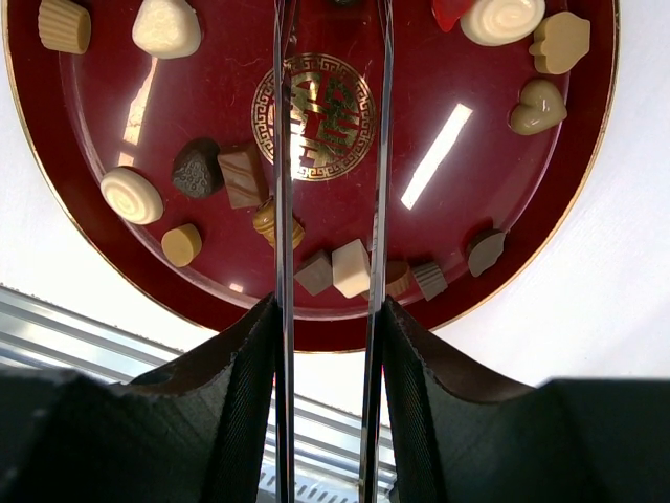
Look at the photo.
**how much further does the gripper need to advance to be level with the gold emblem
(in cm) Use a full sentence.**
The gold emblem lies ahead of the gripper tips, along the gripper axis, by 12.3cm.

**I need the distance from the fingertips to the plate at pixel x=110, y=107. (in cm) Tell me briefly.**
Distance from the fingertips to the plate: 17.7cm.

